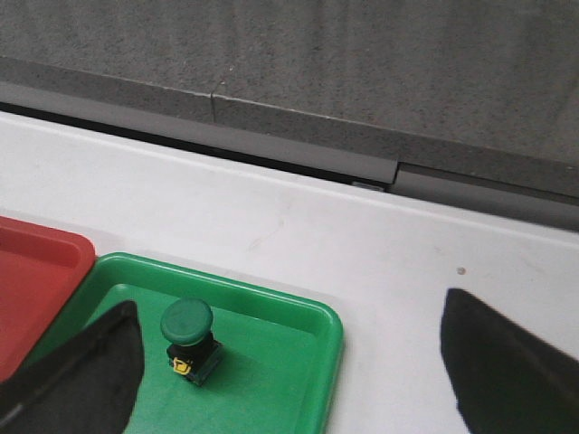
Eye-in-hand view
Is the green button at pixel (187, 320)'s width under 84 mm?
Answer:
Yes.
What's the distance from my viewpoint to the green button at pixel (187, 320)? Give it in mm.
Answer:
Close to 333 mm.
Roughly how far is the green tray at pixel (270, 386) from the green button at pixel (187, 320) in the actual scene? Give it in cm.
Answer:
My estimate is 10 cm.
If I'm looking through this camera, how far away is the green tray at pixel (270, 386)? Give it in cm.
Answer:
Somewhere near 38 cm.
